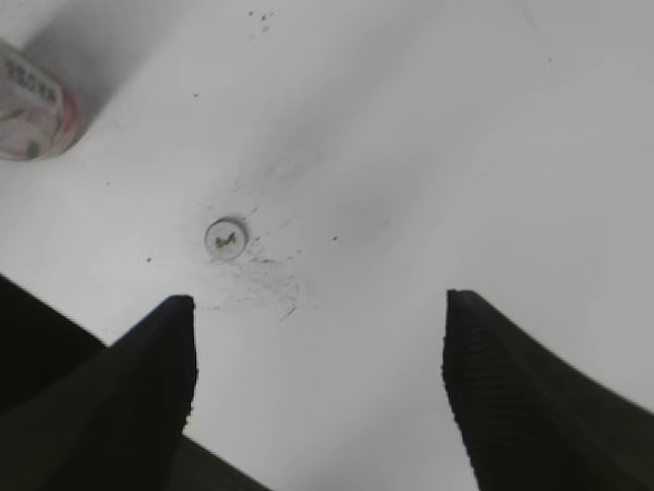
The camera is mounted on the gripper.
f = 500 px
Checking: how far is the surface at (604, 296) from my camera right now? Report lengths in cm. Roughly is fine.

44 cm

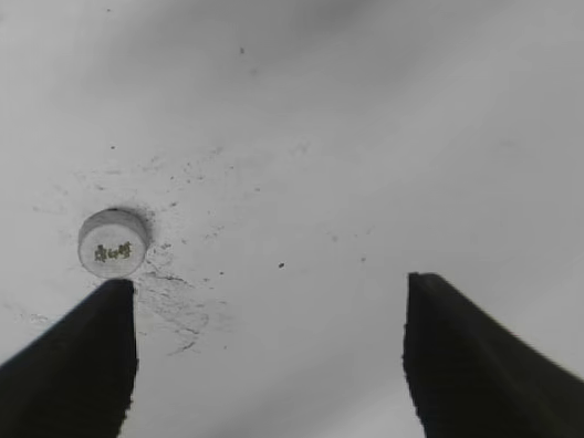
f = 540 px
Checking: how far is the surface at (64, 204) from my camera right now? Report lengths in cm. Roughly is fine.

23 cm

